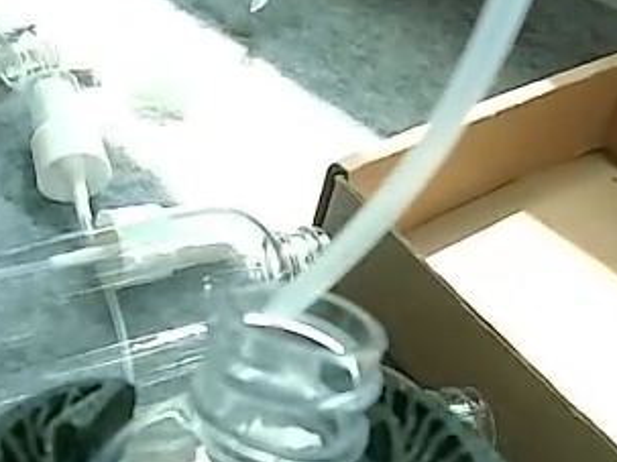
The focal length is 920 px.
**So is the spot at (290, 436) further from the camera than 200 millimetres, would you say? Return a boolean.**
false

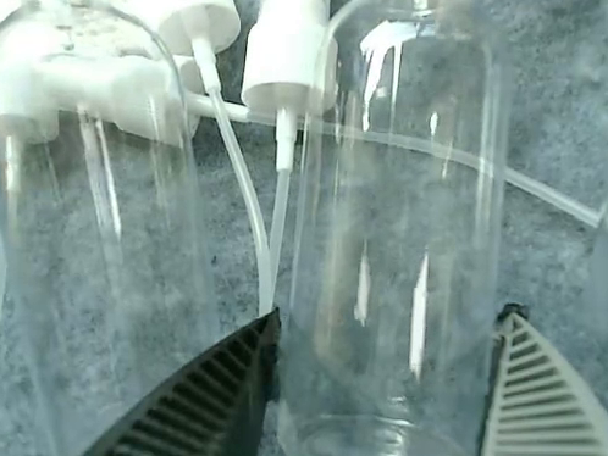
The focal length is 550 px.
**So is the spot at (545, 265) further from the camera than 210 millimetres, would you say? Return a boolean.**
false

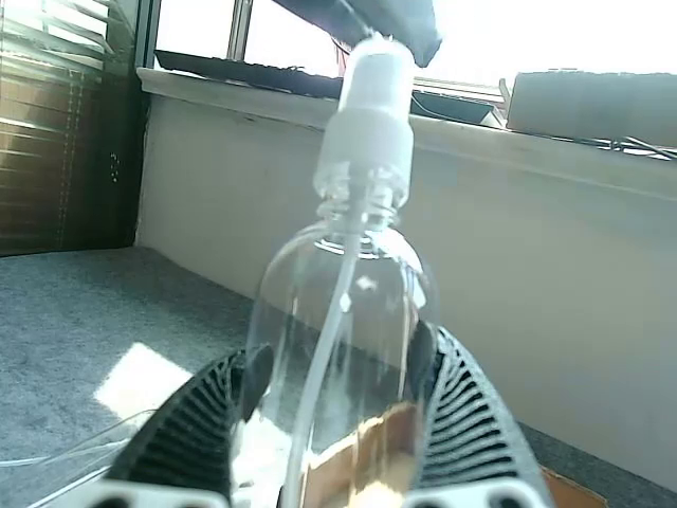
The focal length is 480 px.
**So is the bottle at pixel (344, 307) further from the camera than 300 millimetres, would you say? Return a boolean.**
false

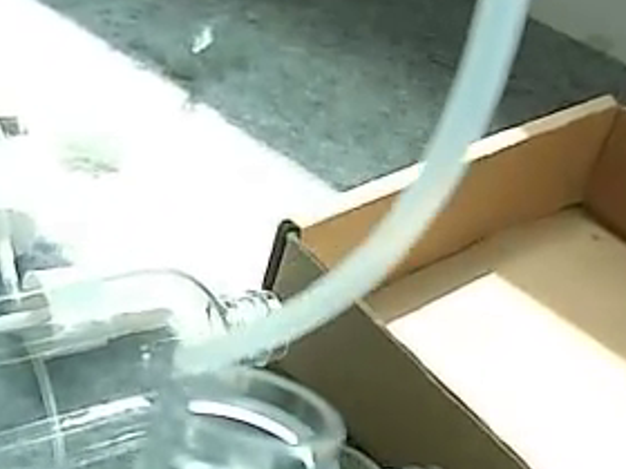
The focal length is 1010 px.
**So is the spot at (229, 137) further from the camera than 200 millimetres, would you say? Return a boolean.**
true

